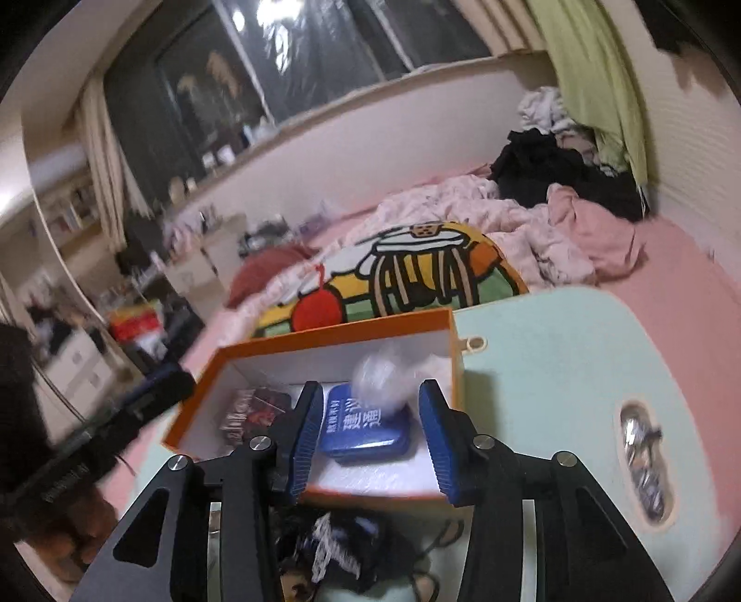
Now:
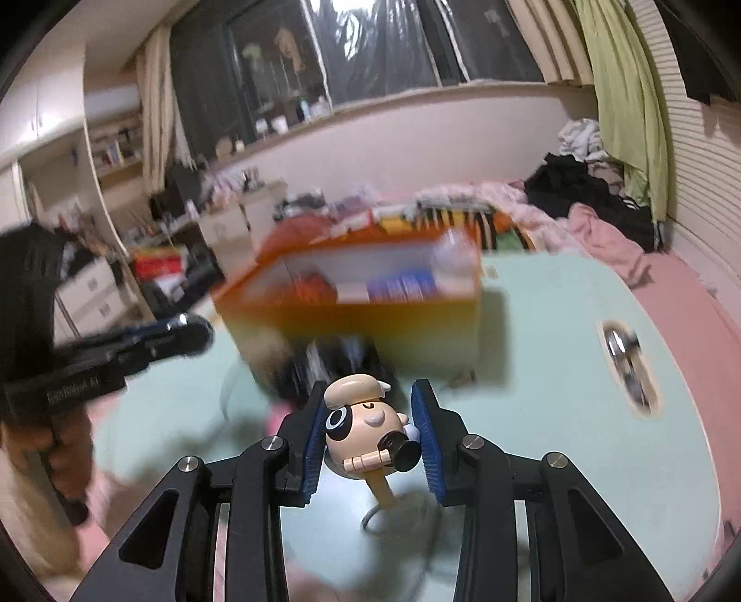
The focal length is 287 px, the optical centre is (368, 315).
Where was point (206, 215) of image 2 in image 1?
[171, 265]
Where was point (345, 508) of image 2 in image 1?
out of view
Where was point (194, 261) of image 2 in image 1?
[171, 312]
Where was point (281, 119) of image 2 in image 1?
[227, 149]
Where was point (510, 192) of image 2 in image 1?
[479, 184]
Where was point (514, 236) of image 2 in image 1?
[498, 275]
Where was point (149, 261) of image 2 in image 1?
[126, 323]
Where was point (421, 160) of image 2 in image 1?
[378, 164]
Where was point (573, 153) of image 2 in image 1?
[536, 126]
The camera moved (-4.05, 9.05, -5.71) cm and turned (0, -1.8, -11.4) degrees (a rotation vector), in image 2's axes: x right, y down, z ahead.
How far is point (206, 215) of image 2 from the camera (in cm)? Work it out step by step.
Same point in image 1: (171, 265)
Lens distortion: too large to triangulate
Estimated depth: about 134.6 cm
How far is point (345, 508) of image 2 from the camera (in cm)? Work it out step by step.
Same point in image 1: out of view, so can't triangulate
Estimated depth: about 13.2 cm
